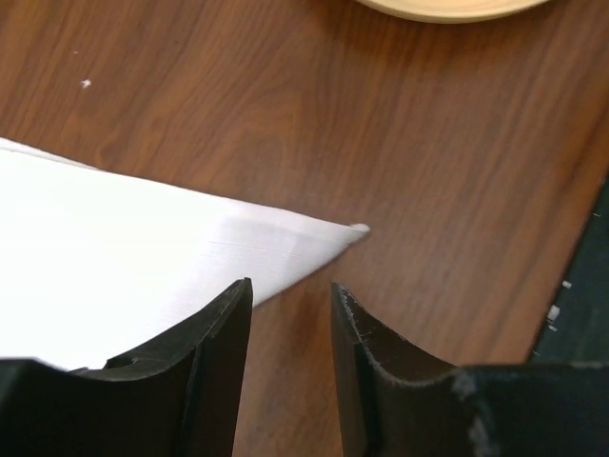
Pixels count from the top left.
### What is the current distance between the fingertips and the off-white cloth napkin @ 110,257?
Distance is 11.7 centimeters.

